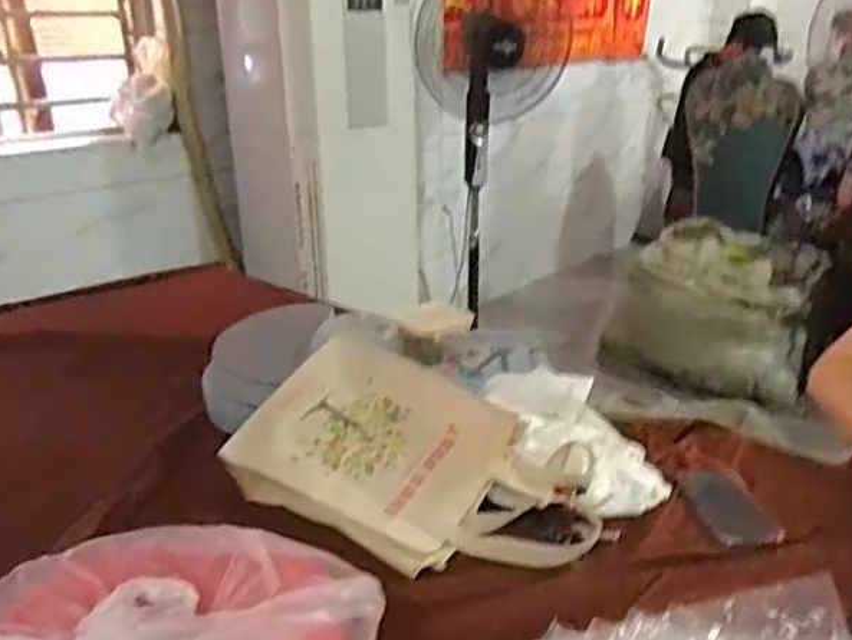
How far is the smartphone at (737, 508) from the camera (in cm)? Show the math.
Edge pixels: (693, 470), (757, 547)
True size parallel to the image plane ≈ 12.4 cm
Size in pixels = √((757 - 693)² + (547 - 470)²) = 100 px
Focal length ≈ 830 px
Distance from the camera = focal length · true size / size in pixels = 830 · 12.4 / 100 = 102.9 cm
